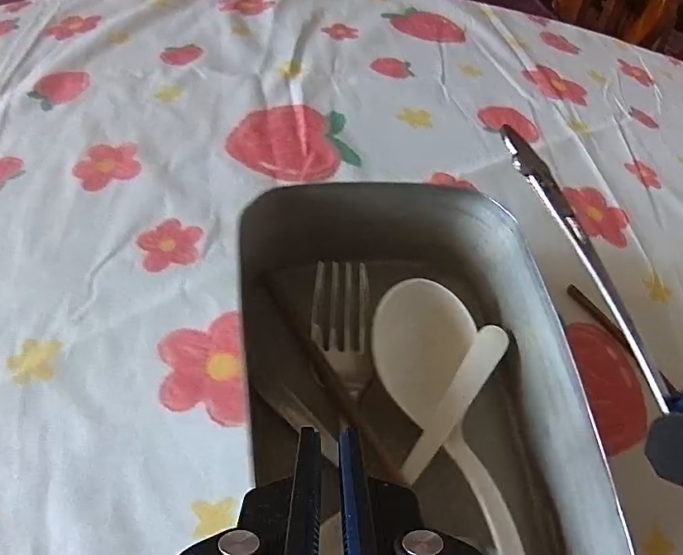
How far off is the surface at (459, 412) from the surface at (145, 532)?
around 13.3 cm

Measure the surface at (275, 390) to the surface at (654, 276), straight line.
around 25.3 cm

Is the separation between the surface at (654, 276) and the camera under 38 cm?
yes

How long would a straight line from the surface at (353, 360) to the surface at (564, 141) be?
around 26.6 cm

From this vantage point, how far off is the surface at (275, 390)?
around 20.9 cm

